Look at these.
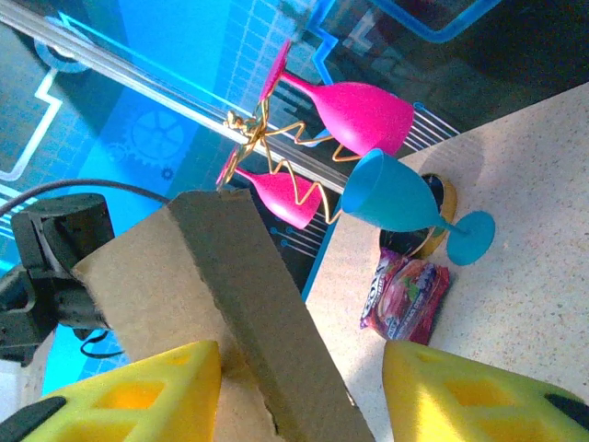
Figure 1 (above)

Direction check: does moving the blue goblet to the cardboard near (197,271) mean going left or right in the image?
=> left
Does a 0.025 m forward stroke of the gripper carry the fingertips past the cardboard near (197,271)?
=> yes
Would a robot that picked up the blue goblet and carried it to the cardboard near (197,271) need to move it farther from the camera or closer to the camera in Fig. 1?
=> closer
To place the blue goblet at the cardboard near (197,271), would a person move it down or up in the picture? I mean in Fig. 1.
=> down
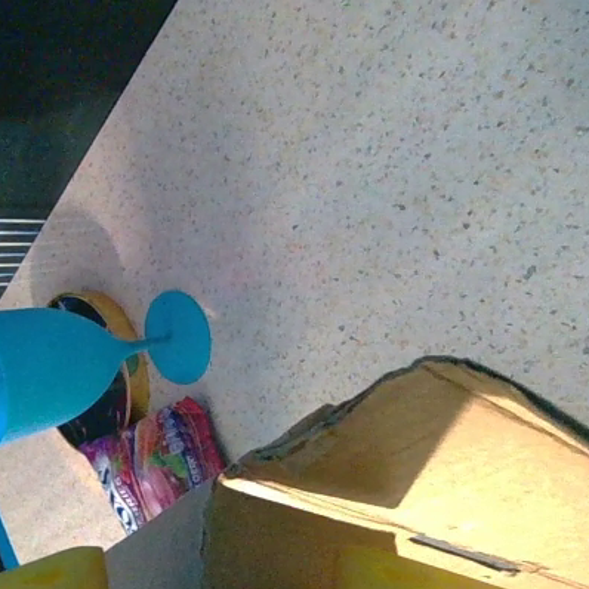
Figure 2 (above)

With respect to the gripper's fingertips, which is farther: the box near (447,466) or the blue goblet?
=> blue goblet
